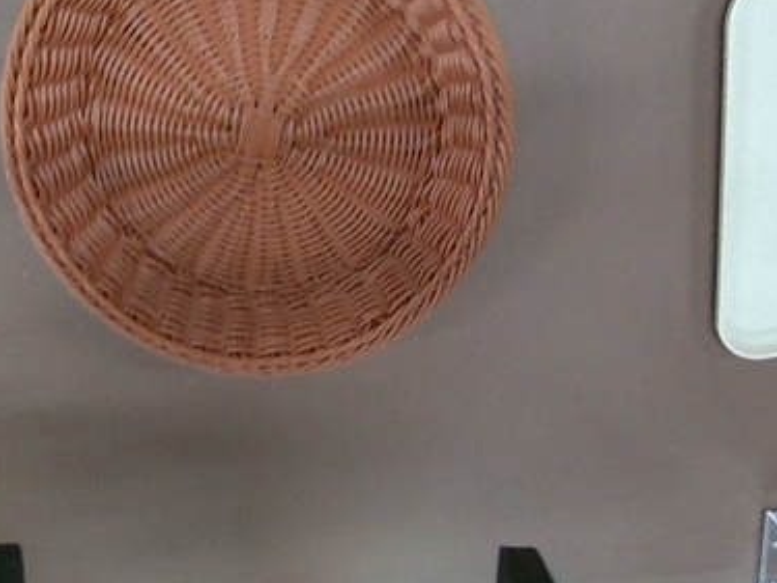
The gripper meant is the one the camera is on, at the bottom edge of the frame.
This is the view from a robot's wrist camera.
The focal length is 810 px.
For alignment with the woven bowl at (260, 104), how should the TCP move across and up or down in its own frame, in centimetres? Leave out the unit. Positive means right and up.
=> [-2.7, 11.6]
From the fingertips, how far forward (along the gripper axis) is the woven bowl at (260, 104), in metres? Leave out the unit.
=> 0.355
